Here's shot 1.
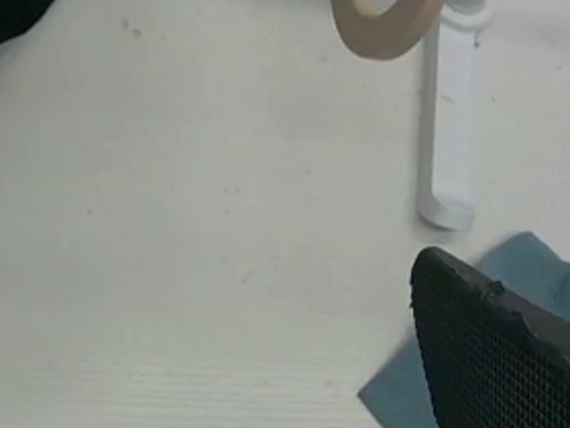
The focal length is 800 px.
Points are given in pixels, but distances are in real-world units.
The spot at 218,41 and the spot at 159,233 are 149mm apart.
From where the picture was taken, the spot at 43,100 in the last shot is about 490mm away.
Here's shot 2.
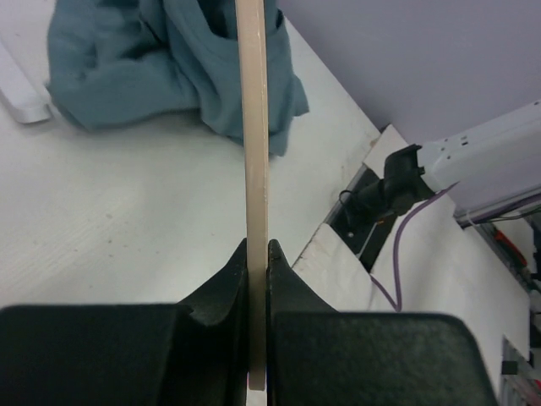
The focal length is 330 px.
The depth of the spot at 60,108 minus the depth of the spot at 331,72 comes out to -451mm.
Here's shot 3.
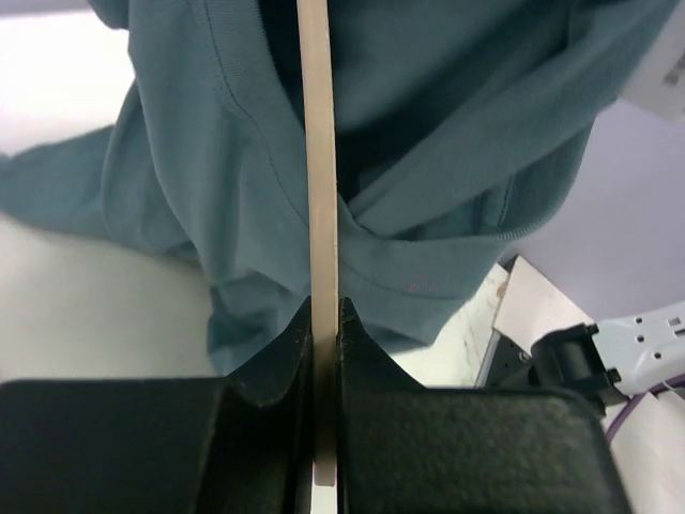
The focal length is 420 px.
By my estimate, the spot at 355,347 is 105mm from the camera.
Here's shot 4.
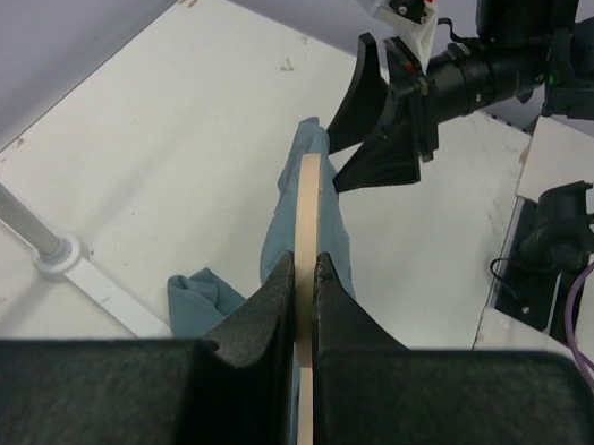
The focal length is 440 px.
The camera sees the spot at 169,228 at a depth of 614mm.
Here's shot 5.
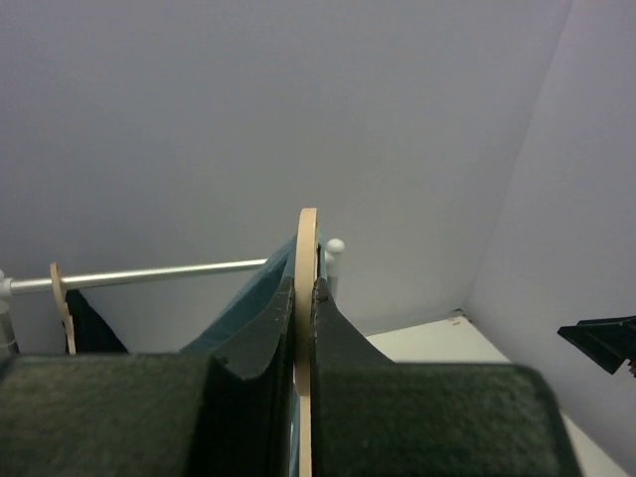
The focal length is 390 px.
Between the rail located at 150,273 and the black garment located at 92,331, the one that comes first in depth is the rail.
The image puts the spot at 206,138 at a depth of 699mm.
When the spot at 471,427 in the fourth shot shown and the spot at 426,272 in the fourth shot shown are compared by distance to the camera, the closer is the spot at 471,427 in the fourth shot shown.
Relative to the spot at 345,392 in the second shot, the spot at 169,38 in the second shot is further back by 361mm.
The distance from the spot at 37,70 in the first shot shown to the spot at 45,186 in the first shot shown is 81mm.
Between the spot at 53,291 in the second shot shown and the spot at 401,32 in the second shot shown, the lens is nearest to the spot at 53,291 in the second shot shown.
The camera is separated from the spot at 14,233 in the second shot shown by 314mm.
